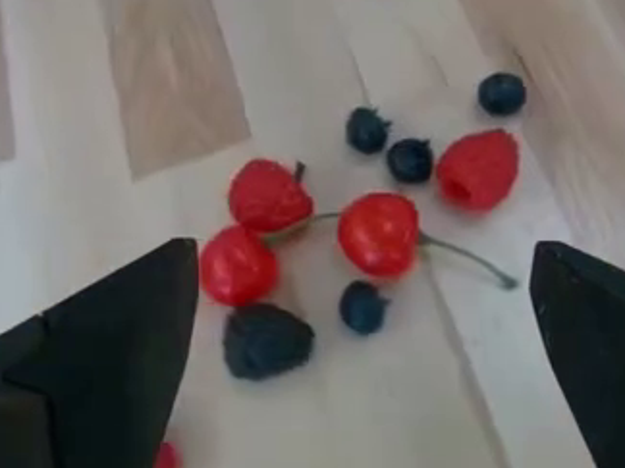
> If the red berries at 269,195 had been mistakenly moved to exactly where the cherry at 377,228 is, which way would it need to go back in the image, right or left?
left
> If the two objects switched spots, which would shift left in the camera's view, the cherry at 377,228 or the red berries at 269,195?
the cherry
